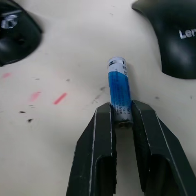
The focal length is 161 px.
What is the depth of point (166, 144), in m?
0.061
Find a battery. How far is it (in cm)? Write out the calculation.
Location: (119, 87)
Opposite edges: (109, 91), (130, 89)
Apparent size = √((130 - 109)² + (91 - 89)²) = 21 px
True size ≈ 1.3 cm
Depth = focal length · true size / apparent size = 161 · 1.3 / 21 = 10.0 cm
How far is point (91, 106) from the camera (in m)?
0.110
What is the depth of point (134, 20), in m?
0.156
